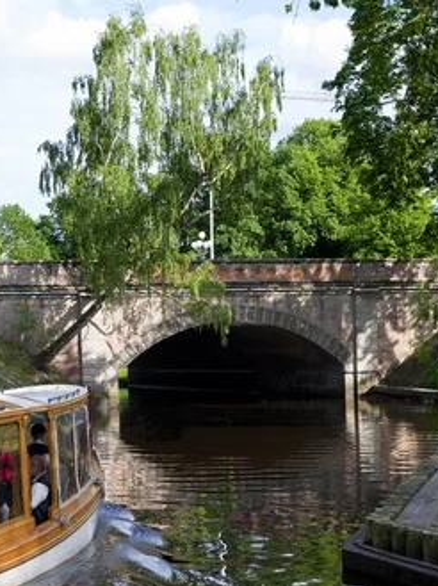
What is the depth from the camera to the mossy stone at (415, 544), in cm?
1291.4
